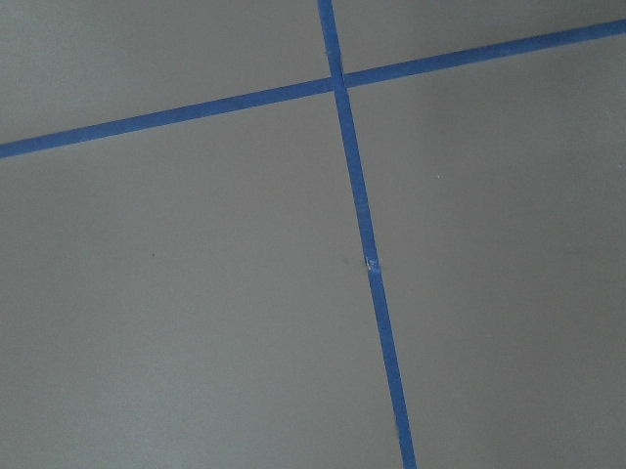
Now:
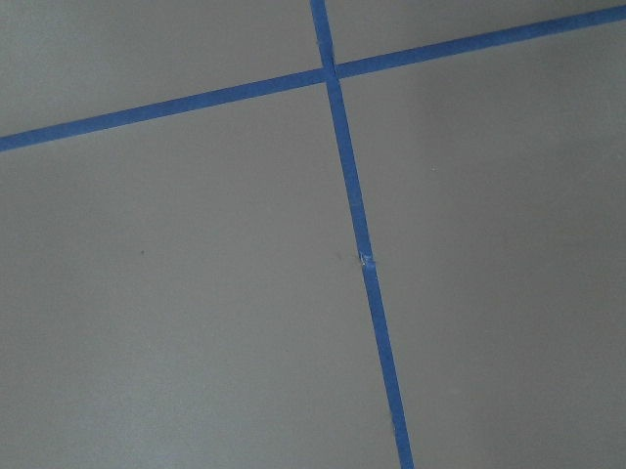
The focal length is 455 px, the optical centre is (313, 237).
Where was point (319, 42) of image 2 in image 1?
[328, 52]
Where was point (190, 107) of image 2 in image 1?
[201, 114]
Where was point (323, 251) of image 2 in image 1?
[329, 255]
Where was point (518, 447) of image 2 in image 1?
[520, 450]
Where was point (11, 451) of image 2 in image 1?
[20, 450]
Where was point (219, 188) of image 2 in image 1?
[229, 192]
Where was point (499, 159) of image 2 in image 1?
[502, 167]
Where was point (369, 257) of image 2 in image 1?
[375, 262]
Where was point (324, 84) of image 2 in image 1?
[332, 93]
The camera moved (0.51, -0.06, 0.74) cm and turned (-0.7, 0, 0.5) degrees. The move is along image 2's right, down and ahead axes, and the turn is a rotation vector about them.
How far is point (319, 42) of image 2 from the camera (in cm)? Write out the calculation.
Match in image 1: (328, 52)
Lens distortion: small
Corrected for the turn = (328, 52) rotated by (0.7, 0, -0.5) degrees = (326, 45)
Shift in x = 326 - 319 = 7 px, too small to triangulate
Depth ~ 31.6 cm
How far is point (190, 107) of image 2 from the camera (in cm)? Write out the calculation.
Match in image 1: (201, 114)
Lens distortion: small
Corrected for the turn = (201, 114) rotated by (0.7, 0, -0.5) degrees = (200, 109)
Shift in x = 200 - 190 = 10 px
Pixels from centre = 200 - 313 = -113 px
Depth = (focal length * move right - pixels from centre * move ahead) / shift = (455 * 0.51 - (-113) * 0.74) / 10 = (232.05 - (-83.62)) / 10 = 315.67 / 10 = 31.6 cm
